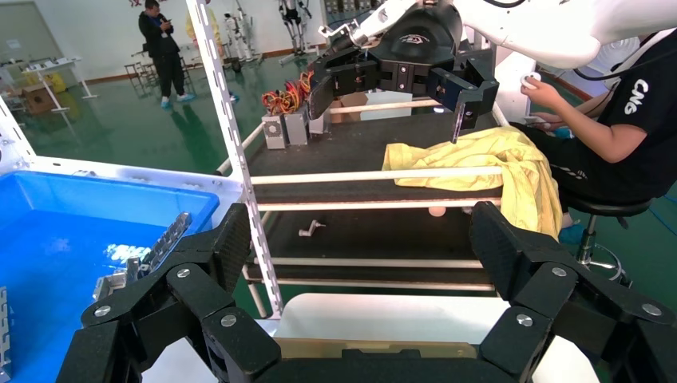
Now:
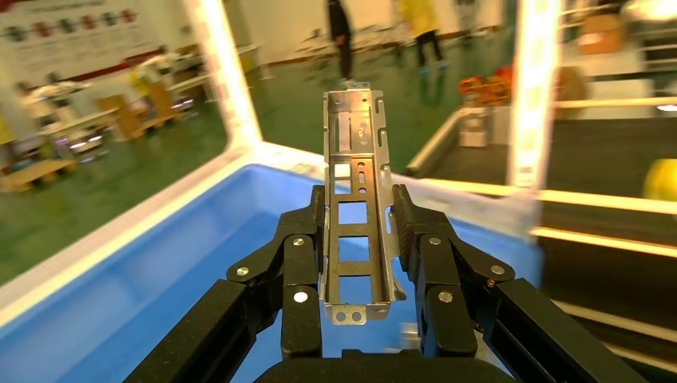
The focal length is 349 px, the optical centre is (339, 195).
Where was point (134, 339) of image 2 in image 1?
out of view
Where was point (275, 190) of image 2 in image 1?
[47, 190]
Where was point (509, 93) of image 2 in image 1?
[296, 104]
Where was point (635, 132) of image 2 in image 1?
[387, 127]
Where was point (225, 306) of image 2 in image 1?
on the gripper
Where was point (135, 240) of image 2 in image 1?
out of view
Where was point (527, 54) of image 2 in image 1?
[213, 82]
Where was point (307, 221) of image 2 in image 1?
moved
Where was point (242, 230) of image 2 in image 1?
[15, 225]
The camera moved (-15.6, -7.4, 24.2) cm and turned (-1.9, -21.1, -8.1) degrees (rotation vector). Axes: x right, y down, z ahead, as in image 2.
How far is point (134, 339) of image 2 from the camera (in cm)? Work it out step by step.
Match in image 1: out of view, so can't triangulate
Estimated depth ≈ 32.3 cm
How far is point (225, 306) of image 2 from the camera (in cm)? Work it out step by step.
Match in image 1: it moves with the camera, so can't triangulate
Estimated depth ≈ 9.2 cm
